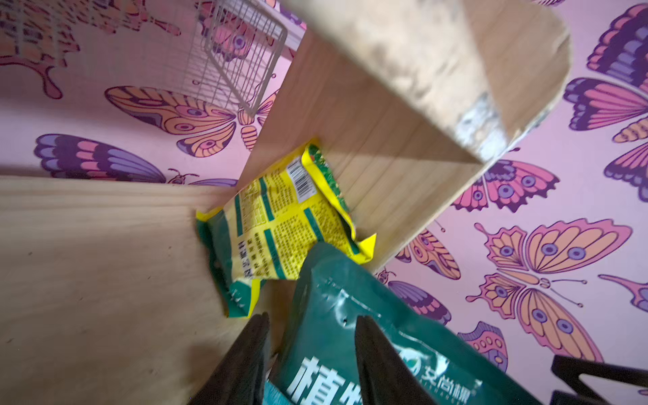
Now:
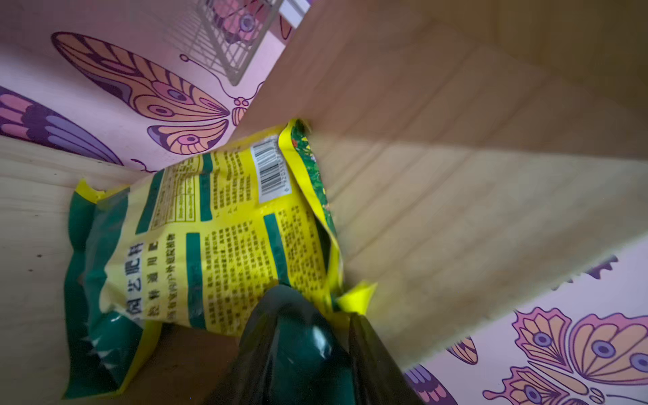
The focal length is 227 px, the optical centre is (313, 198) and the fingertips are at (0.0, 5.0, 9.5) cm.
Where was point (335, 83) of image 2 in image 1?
[319, 112]
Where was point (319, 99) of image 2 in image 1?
[311, 123]
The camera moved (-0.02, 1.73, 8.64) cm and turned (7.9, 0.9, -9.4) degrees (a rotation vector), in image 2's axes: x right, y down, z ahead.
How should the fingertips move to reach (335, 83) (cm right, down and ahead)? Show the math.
Match in image 1: (319, 112)
Lens distortion: small
Without the rotation = (319, 112) rotated by (-7.9, -0.9, 9.4) degrees = (326, 148)
Disparity in y = 148 - 83 = 65 px
Pixels from centre = 148 - 198 = -50 px
Depth = (focal length * move down - pixels from centre * move ahead) / disparity = (227 * 1.73 - (-50) * 8.64) / 65 = (392.71 - (-432)) / 65 = 824.71 / 65 = 12.7 cm
Right of the camera: about 1.3 cm
Down from the camera: about -6.0 cm
From the fingertips = (right, down, depth) - fingertips = (1.3, -6.0, 12.7) - (0.0, 5.0, 9.5) = (1.3, -11.0, 3.2) cm
Is that point where the fingertips would close? no
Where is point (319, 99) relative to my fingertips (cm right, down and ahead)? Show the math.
Match in image 1: (311, 123)
Lens distortion: small
Without the rotation = (311, 123) rotated by (-7.9, -0.9, 9.4) degrees = (317, 157)
Disparity in y = 157 - 99 = 58 px
Pixels from centre = 157 - 198 = -41 px
Depth = (focal length * move down - pixels from centre * move ahead) / disparity = (227 * 1.73 - (-41) * 8.64) / 58 = (392.71 - (-354.24)) / 58 = 746.95 / 58 = 12.9 cm
Right of the camera: about 0.3 cm
Down from the camera: about -5.3 cm
From the fingertips = (right, down, depth) - fingertips = (0.3, -5.3, 12.9) - (0.0, 5.0, 9.5) = (0.3, -10.3, 3.4) cm
Is that point where the fingertips would close? no
